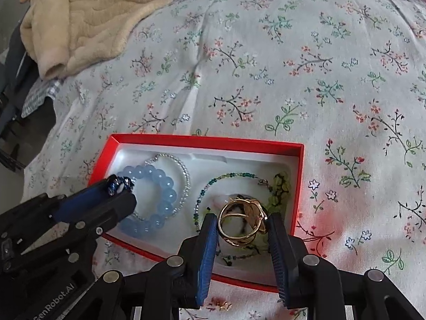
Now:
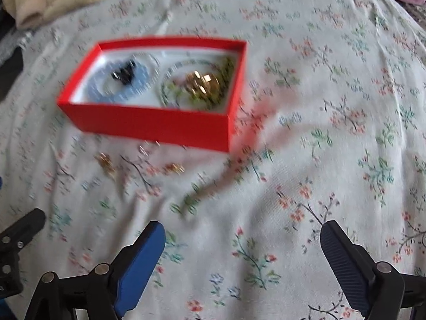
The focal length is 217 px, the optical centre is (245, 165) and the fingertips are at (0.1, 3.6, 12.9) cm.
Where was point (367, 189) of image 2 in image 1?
out of view
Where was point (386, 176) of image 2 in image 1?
out of view
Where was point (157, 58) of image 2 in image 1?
[185, 165]
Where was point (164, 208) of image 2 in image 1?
out of view
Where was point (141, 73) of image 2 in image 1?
[167, 189]
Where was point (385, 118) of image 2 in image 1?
out of view
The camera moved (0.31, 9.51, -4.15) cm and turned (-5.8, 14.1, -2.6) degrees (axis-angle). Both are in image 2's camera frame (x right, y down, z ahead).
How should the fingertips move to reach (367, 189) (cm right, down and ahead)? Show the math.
Same point in image 1: out of view, so can't triangulate
Depth ≈ 19.4 cm
Right of the camera ≈ 12.4 cm
Down from the camera ≈ 2.4 cm
Offset = (right, down, depth) - fingertips = (12.4, 2.4, 19.4) - (0.1, 3.6, 12.9) = (12.3, -1.2, 6.5) cm
Would closing now pinch that exact spot? no
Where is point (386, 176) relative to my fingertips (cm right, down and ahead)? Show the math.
Same point in image 1: out of view, so can't triangulate
Depth ≈ 19.9 cm
Right of the camera ≈ 15.3 cm
Down from the camera ≈ 1.1 cm
Offset = (right, down, depth) - fingertips = (15.3, 1.1, 19.9) - (0.1, 3.6, 12.9) = (15.2, -2.5, 7.0) cm
Would closing now pinch that exact spot? no
